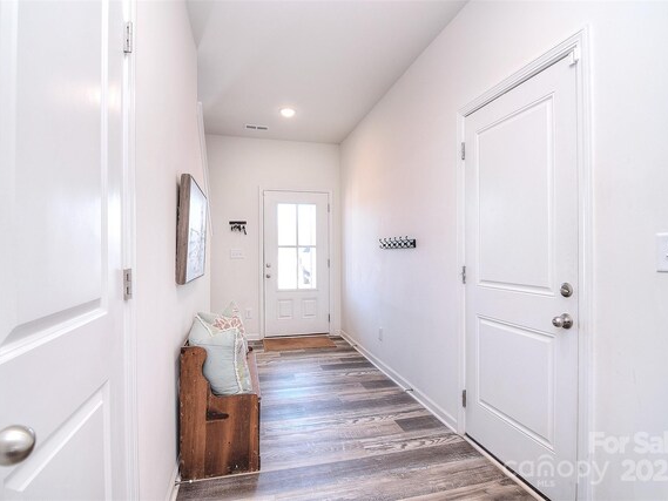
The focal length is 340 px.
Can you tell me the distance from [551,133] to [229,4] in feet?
6.60

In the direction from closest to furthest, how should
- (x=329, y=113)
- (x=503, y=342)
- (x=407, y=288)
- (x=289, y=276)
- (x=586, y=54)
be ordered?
(x=586, y=54) → (x=503, y=342) → (x=407, y=288) → (x=329, y=113) → (x=289, y=276)

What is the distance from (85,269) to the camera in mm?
774

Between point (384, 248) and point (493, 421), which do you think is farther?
point (384, 248)

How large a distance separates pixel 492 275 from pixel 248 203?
3419 millimetres

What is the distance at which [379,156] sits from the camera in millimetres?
3493

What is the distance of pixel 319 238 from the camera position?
4813mm

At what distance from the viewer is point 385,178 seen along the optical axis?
3341mm

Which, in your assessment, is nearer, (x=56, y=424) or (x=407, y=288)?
(x=56, y=424)

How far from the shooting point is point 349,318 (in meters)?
4.49

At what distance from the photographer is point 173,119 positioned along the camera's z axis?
175cm

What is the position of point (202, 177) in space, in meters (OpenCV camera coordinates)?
(-1.22, -0.68, 3.14)

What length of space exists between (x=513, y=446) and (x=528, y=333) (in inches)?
24.6

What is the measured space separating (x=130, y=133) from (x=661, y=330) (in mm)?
1882

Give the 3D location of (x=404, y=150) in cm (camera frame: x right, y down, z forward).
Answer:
(61, -87, 293)

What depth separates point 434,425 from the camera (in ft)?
7.54

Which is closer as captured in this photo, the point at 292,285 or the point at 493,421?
the point at 493,421

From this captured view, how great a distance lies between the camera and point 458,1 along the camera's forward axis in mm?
2081

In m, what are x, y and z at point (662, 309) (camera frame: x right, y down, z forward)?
(1.12, 0.20, 1.15)

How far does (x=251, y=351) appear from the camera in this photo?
2691 millimetres

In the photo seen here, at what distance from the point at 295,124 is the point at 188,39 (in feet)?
6.37

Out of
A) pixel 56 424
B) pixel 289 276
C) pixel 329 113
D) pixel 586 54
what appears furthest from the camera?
pixel 289 276

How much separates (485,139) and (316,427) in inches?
83.4
